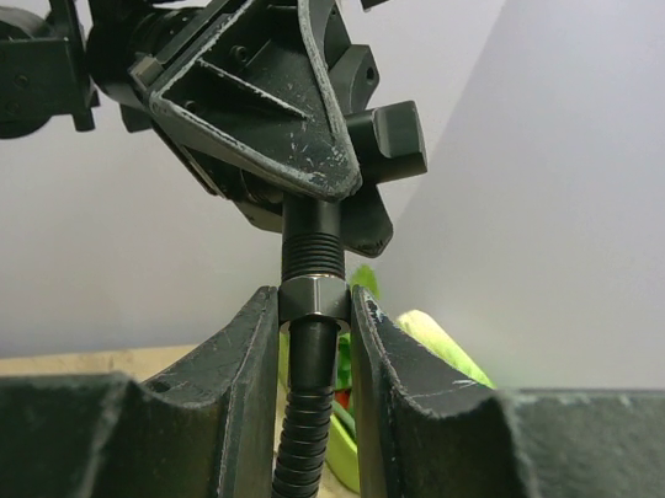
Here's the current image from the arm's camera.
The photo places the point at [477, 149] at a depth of 87 cm.
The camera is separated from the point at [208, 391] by 7 cm.
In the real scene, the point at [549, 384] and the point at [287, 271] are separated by 73 cm, point to point.
